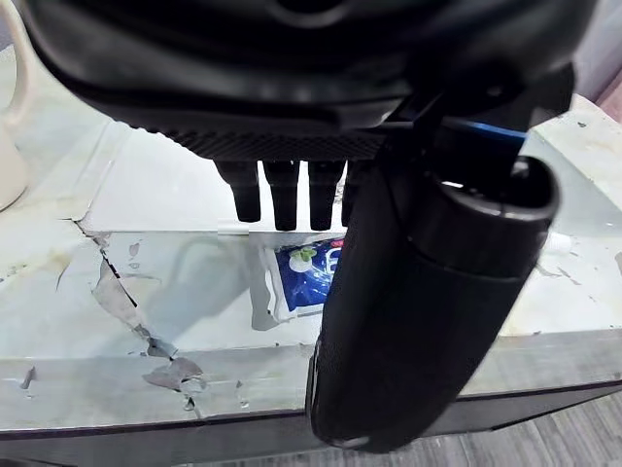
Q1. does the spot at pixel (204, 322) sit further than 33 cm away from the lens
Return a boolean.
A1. false

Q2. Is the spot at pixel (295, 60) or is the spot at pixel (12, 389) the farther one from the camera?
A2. spot at pixel (12, 389)

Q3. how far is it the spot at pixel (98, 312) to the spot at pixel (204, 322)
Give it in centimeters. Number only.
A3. 5.4

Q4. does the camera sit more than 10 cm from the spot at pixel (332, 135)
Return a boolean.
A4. false

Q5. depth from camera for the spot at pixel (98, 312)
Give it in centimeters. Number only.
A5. 15.2

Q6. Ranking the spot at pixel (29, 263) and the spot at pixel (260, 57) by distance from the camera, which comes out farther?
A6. spot at pixel (29, 263)

